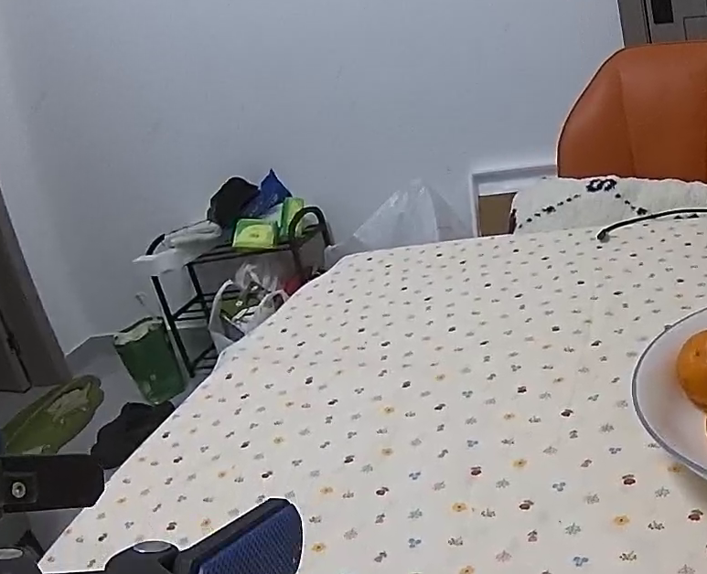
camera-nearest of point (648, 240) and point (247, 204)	point (648, 240)
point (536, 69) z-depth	1.81 m
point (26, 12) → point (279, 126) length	1.33 m
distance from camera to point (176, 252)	2.25 m
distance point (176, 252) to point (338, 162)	0.62 m
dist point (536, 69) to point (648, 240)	1.33 m
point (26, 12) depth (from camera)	2.45 m
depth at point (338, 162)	2.17 m
